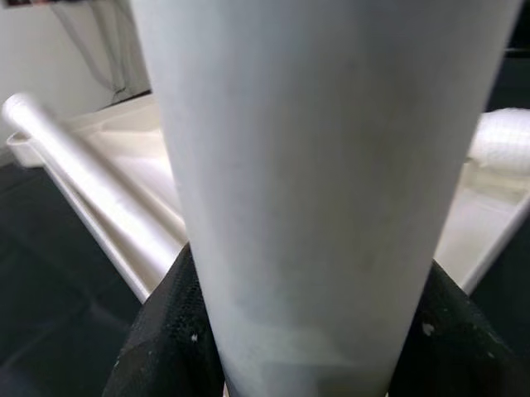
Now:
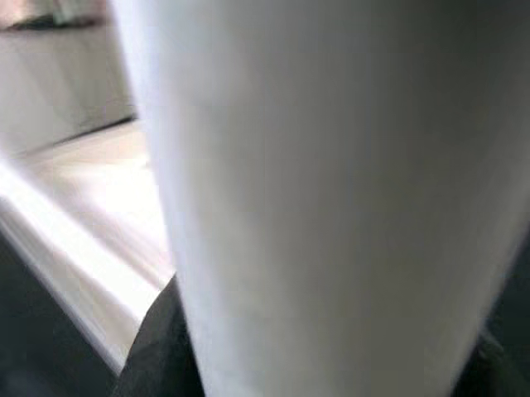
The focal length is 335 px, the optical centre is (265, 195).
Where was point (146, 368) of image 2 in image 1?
on the gripper
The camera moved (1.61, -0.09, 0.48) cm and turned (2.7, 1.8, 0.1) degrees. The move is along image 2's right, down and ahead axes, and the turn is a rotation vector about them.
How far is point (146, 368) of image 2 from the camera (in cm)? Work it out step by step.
Same point in image 1: it moves with the camera, so can't triangulate
Depth by eye ≈ 6.0 cm
